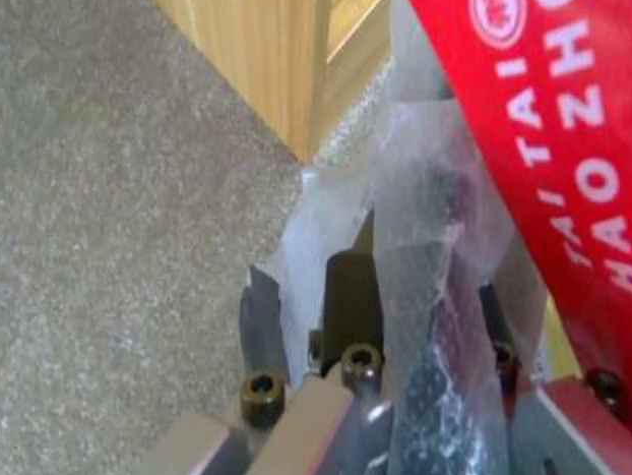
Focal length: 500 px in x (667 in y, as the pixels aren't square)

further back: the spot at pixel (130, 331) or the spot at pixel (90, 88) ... the spot at pixel (90, 88)
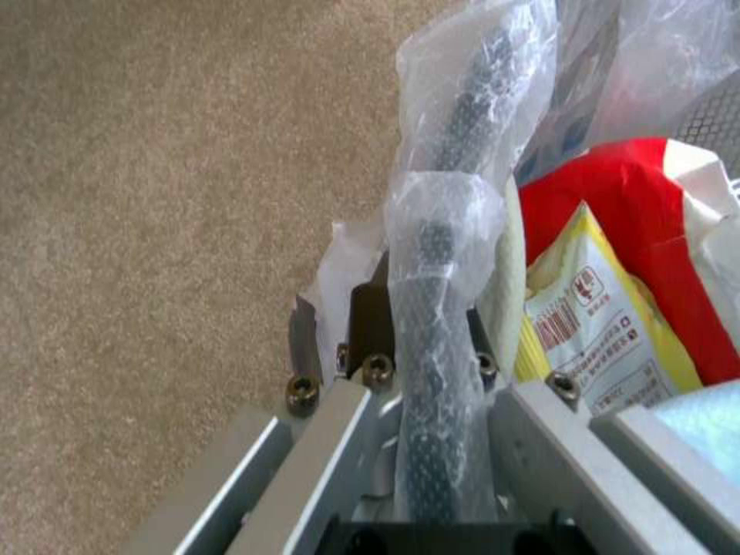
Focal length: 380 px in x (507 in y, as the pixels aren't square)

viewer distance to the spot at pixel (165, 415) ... 12.8in
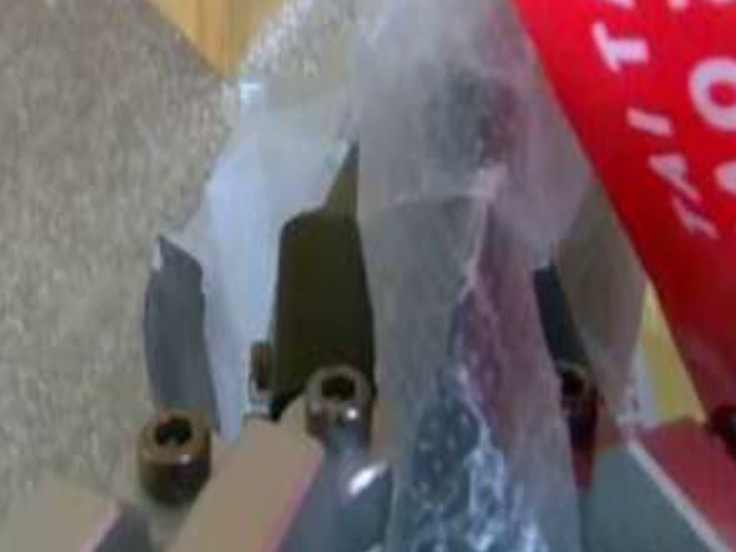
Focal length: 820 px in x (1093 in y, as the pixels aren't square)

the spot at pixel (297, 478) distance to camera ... 3.5in
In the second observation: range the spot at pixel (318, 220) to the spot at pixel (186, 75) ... 8.1in
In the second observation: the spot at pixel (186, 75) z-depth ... 17.0in
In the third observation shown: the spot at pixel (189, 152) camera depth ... 15.0in
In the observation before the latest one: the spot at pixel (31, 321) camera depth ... 13.3in
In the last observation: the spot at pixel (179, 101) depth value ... 15.2in
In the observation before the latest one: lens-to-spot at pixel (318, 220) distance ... 15.6in
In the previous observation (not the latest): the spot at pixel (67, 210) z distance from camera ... 14.6in
